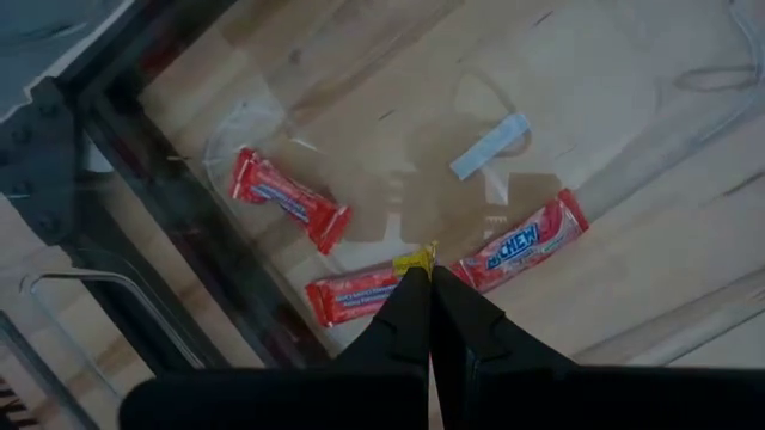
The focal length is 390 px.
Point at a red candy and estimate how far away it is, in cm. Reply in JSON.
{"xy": [347, 298], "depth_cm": 18.2}
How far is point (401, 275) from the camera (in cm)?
17.8
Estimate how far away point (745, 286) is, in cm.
17.0
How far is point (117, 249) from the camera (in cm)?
19.7
